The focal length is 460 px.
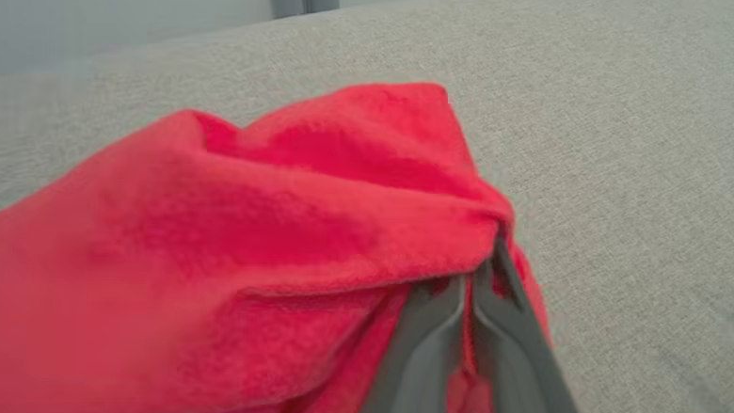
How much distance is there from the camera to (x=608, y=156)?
26.8 cm

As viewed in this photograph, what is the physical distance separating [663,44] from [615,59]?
5.9 centimetres

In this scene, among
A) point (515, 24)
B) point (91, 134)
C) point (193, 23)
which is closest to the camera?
point (91, 134)

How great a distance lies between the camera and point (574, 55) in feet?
1.062

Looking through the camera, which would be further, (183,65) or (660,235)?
(183,65)

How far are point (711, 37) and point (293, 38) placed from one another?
34.8 centimetres

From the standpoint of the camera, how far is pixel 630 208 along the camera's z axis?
0.248 meters

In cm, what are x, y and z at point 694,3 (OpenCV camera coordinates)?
(30.2, -19.1, 38.1)

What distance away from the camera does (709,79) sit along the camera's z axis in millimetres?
320

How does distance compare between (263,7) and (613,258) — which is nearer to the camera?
(613,258)

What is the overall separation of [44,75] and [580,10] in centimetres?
37.7

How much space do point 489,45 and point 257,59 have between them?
159mm

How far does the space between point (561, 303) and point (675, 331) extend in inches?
2.47

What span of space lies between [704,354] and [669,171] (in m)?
0.117

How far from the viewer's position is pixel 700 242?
23.8 centimetres

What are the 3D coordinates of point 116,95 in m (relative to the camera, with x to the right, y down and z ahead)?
(-0.143, -0.064, 0.291)

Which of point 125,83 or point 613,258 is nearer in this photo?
point 613,258

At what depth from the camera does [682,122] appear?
29.0cm

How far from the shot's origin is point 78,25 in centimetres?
54.3

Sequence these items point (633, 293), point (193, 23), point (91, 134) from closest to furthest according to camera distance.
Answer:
1. point (633, 293)
2. point (91, 134)
3. point (193, 23)

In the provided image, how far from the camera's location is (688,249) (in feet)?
0.771

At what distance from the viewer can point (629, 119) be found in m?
0.288

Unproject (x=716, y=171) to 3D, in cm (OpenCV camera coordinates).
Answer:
(22.8, -2.4, 26.7)
